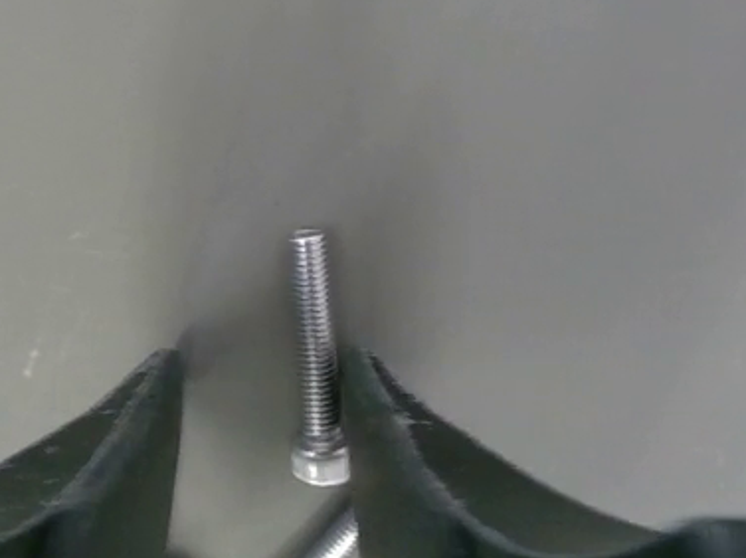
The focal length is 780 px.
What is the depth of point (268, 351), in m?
0.15
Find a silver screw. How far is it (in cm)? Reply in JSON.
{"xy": [317, 456], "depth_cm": 15.5}
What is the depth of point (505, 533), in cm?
6.6
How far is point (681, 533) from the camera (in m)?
0.03
